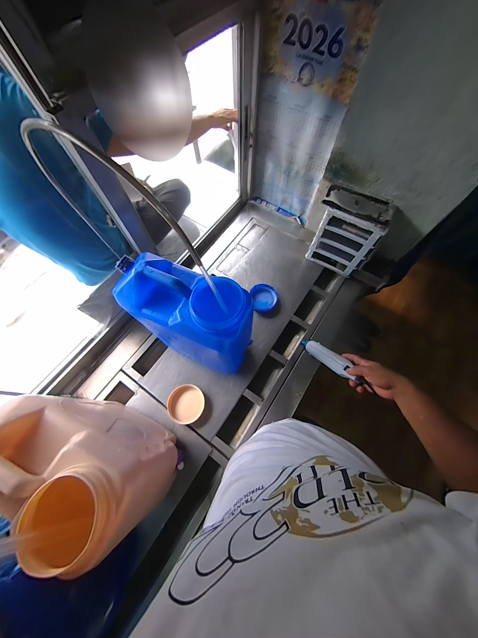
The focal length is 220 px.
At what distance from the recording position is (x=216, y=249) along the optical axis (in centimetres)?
107.3

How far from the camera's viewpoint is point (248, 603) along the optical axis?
0.178 meters

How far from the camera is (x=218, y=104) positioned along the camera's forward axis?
110.8 centimetres

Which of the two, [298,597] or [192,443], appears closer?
[298,597]

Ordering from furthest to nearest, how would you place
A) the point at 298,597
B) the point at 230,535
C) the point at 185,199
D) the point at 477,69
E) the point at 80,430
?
1. the point at 185,199
2. the point at 477,69
3. the point at 80,430
4. the point at 230,535
5. the point at 298,597

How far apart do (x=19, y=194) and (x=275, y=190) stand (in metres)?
0.975

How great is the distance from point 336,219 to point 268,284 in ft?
1.168

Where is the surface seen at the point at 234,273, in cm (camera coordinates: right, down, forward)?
(-2.1, -20.9, 98.6)

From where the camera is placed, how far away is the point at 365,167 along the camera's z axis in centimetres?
76.0

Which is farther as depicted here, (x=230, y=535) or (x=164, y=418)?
(x=164, y=418)

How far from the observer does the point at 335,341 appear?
157.3 centimetres

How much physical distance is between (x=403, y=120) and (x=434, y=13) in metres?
0.183

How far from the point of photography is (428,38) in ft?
1.631

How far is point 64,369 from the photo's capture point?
776mm

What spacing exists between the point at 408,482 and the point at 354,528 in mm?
1400

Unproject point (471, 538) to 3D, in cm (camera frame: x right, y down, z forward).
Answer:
(17.4, 16.4, 16.2)

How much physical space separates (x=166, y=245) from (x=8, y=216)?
0.517 m

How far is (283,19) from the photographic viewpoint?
643 millimetres

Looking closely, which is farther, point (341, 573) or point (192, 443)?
point (192, 443)

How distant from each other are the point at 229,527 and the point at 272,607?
9.9cm

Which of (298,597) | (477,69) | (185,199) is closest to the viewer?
(298,597)

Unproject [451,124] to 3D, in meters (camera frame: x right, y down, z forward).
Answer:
(0.563, -0.516, 0.572)

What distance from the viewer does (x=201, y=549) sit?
0.246 metres
